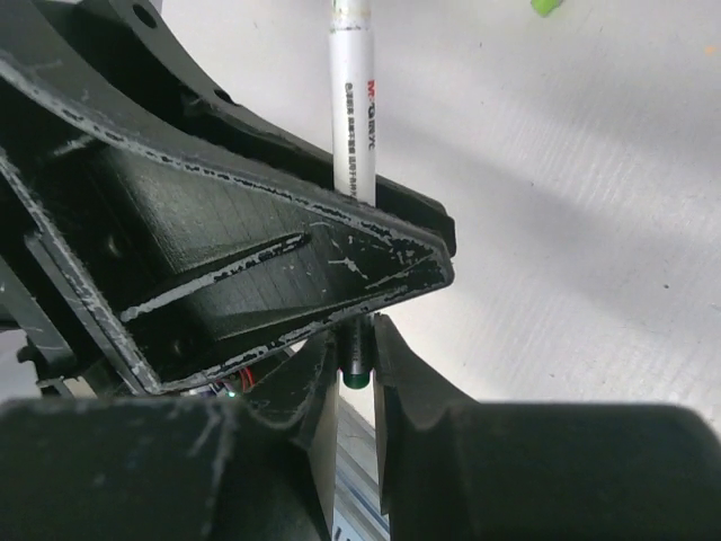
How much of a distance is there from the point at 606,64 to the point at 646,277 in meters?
0.091

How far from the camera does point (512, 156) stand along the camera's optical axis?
213 millimetres

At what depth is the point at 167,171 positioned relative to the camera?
0.103m

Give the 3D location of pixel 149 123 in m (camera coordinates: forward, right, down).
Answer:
(0.096, -0.047, -0.033)

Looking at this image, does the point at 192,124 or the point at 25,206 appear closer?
the point at 25,206

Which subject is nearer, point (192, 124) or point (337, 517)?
point (192, 124)

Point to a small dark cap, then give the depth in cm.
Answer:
(355, 372), 12.8 cm

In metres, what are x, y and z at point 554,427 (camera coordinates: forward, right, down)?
(0.033, 0.015, 0.012)

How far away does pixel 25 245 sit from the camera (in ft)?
0.331

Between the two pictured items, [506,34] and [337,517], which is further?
[337,517]

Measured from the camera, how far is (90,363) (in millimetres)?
108

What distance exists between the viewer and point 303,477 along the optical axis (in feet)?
0.182

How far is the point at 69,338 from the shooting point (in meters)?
0.106

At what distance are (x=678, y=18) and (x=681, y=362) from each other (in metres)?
0.133

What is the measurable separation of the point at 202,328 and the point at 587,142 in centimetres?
17.4

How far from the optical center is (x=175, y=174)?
0.103 meters

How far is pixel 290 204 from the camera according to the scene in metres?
0.104

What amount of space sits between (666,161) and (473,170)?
84mm
